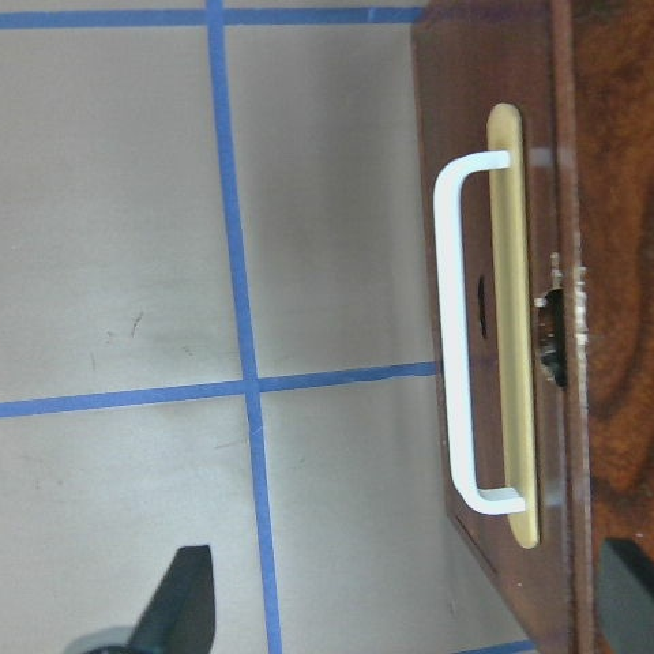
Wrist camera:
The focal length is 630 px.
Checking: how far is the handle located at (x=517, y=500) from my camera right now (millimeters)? 296 mm.
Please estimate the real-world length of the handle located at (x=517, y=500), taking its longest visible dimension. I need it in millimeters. 163 mm.
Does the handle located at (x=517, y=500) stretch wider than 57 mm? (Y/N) N.
